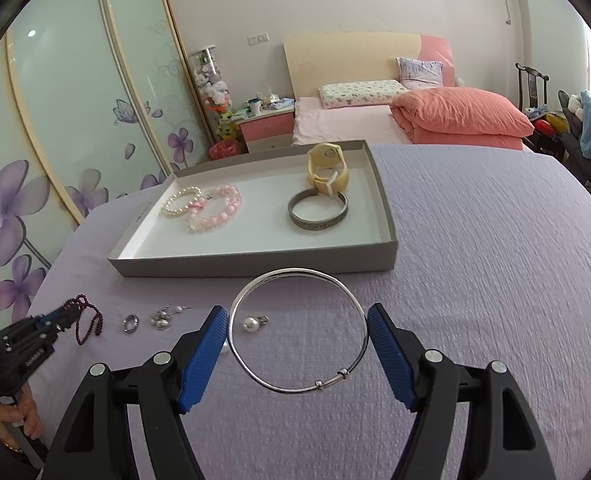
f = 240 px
<question>What's the distance to the surface at column 399, row 140 from the camera position?</question>
<answer>About 103 cm</answer>
<question>Is the surface at column 172, row 360 farther from the camera than the surface at column 280, row 64, or is it the other way around?</question>
<answer>The surface at column 280, row 64</answer>
<question>What's the distance to the surface at column 469, row 254 from the camera position?</question>
<answer>About 19 cm</answer>
<question>How much distance separates the camera from the surface at column 338, row 311?</question>
<answer>About 18 cm</answer>
<question>Roughly how far is the surface at column 399, row 140 from the surface at column 469, row 254 in the actual scene?</question>
<answer>About 104 cm</answer>
<question>Give me the depth of the surface at column 349, row 257.</question>
<answer>About 19 cm</answer>
<question>Find the depth of the surface at column 346, row 158.</question>
<answer>About 33 cm</answer>
